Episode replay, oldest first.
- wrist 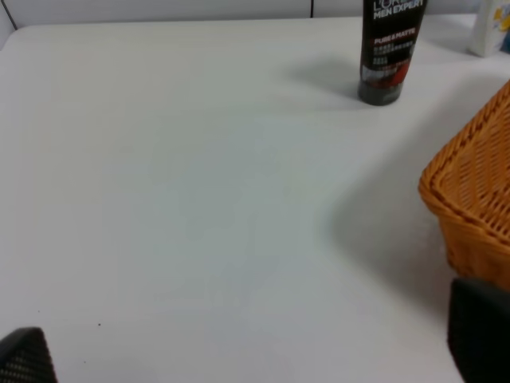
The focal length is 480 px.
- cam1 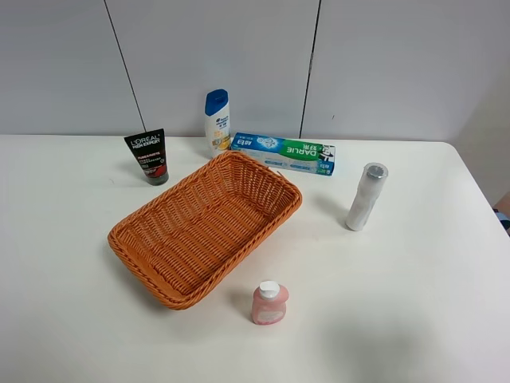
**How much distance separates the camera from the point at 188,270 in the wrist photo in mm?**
Roughly 433 mm.

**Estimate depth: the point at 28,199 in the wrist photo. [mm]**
Roughly 491 mm.

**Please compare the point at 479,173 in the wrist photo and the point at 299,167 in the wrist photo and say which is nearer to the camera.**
Looks like the point at 479,173 in the wrist photo.

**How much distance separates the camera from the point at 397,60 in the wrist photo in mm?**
I'd estimate 535 mm.

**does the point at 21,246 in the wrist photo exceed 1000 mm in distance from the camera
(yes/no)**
No.

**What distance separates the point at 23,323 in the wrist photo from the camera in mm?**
Approximately 405 mm.

